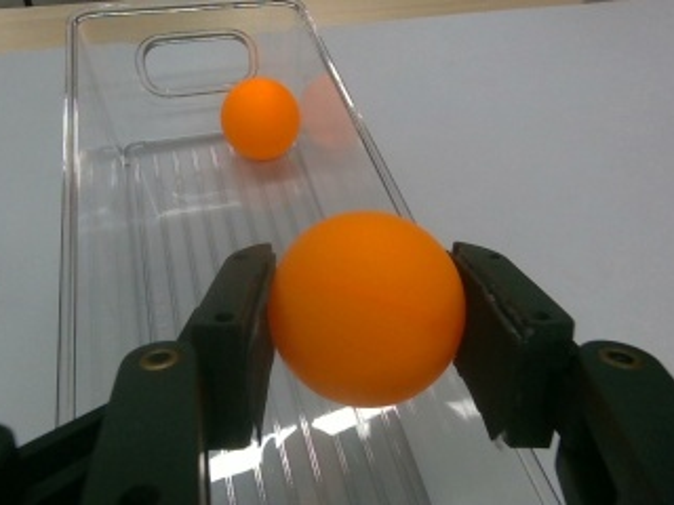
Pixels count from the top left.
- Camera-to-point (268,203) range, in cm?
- Roughly 23 cm
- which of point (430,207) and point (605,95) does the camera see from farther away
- Point (605,95)
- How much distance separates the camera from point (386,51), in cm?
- Roughly 32 cm
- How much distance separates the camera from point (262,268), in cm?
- Roughly 9 cm
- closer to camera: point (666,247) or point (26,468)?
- Point (26,468)
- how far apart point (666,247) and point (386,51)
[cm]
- Roughly 21 cm
